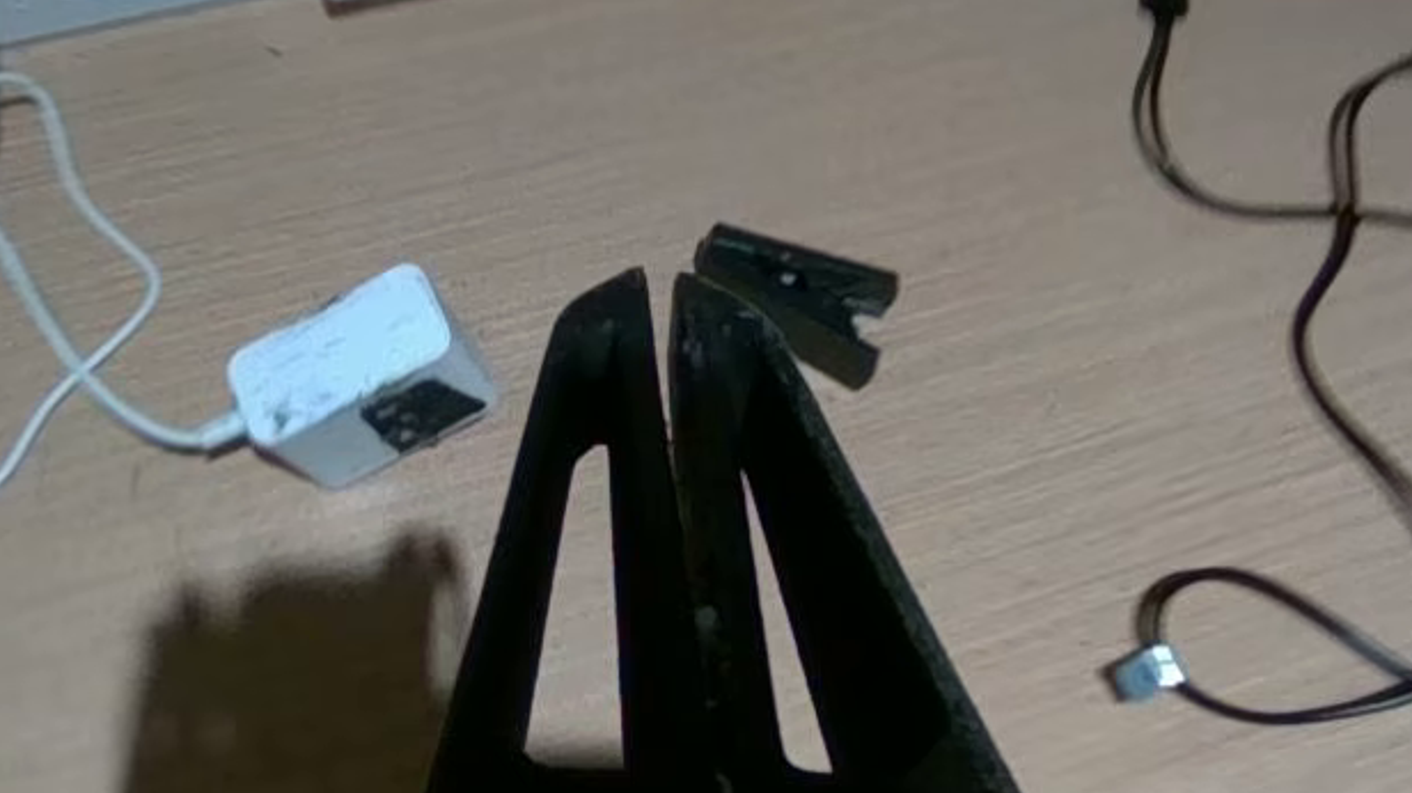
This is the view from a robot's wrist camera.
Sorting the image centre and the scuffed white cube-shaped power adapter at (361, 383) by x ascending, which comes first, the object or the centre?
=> the object
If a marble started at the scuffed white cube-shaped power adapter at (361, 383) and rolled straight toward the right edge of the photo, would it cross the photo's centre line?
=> yes
